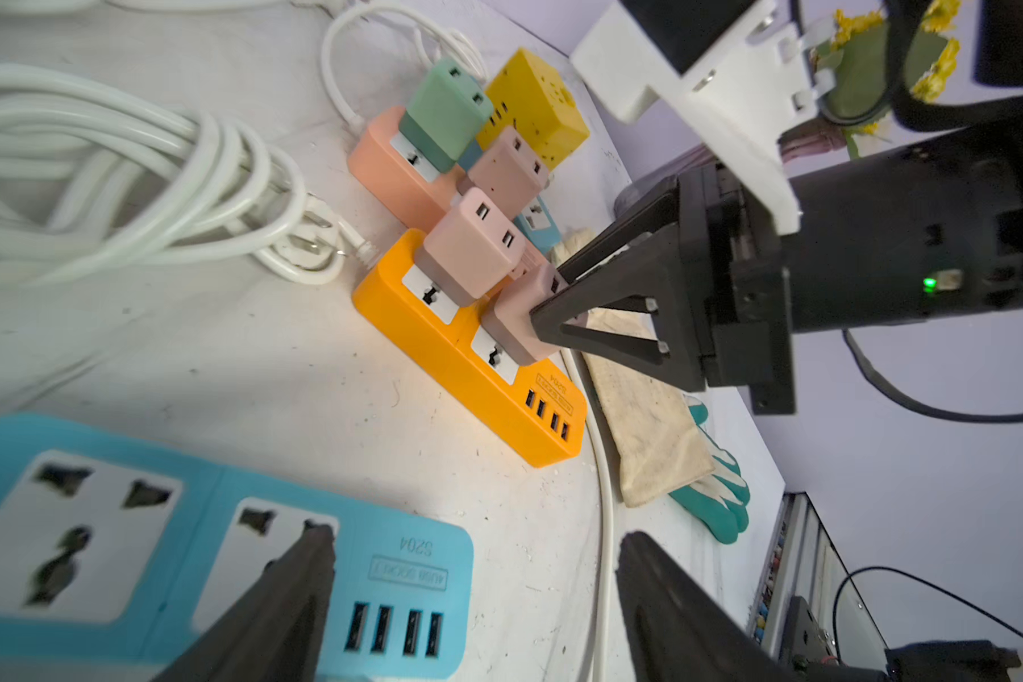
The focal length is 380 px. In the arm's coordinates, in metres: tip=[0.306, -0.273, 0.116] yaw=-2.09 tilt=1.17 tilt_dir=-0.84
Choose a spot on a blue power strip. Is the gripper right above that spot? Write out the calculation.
Blue power strip: pixel (222, 490)
Going straight down, the gripper lands at: (371, 572)
Gap right in the picture ≈ -0.054 m
Gap up in the picture ≈ 0.018 m
Picture right, in the arm's axes = (cos(yaw), sin(yaw)) = (cos(-2.09), sin(-2.09)) = (-0.496, -0.868)
Picture up, in the arm's axes = (-sin(yaw), cos(yaw)) = (0.868, -0.496)
Move = gap right · picture right + gap up · picture up = -0.054 · (-0.496, -0.868) + 0.018 · (0.868, -0.496) = (0.042, 0.038) m
Target = tip + move = (0.306, -0.273) + (0.042, 0.038) = (0.348, -0.235) m
Distance to move = √(0.042² + 0.038²) = 0.057 m
Lined up (within 0.02 m)? 0.057 ≥ 0.02, so no
